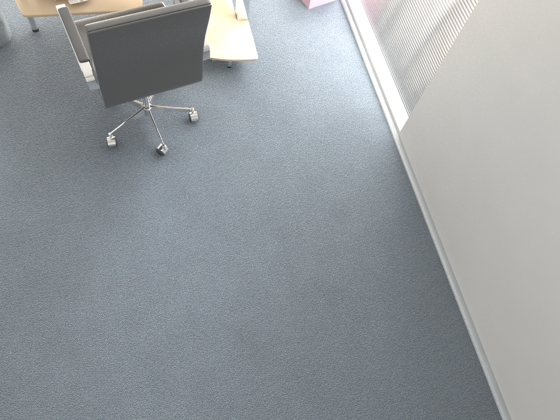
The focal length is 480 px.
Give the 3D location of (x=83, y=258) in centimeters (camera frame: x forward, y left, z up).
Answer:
(244, 99, -24)

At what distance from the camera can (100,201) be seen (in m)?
2.59

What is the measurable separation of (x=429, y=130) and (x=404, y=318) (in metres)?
1.03

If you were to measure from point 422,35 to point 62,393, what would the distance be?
2.60 m

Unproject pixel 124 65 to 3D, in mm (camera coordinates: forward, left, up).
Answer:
(2073, 663, 618)

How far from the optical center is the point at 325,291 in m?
2.54

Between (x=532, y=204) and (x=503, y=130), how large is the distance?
1.14ft

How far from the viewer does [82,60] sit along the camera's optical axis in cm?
210

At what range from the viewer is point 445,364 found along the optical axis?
2.45m

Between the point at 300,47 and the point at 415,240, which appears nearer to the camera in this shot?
the point at 415,240

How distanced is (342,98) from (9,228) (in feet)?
6.81

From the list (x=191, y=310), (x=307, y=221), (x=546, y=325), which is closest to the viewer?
(x=546, y=325)

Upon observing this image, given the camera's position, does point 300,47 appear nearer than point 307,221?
No

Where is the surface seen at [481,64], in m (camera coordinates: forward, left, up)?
(2.19, -0.91, 0.66)

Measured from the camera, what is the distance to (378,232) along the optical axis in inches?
108

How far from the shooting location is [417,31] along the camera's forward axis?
2.79 m

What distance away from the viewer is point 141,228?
2.56 metres

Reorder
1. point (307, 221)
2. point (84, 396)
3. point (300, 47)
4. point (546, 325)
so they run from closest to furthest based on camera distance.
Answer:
point (546, 325)
point (84, 396)
point (307, 221)
point (300, 47)

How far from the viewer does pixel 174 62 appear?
7.23 ft

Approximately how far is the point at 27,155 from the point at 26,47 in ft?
2.60

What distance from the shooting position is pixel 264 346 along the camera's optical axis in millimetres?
2371

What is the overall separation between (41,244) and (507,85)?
90.8 inches

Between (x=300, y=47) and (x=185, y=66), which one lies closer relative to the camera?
(x=185, y=66)
